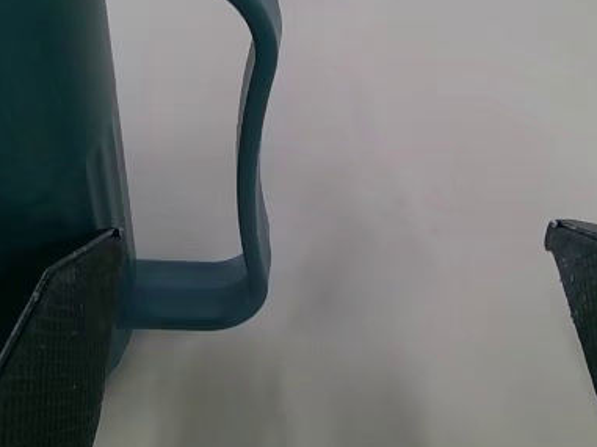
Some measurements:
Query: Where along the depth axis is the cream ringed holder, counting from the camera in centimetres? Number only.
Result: No cream ringed holder in view.
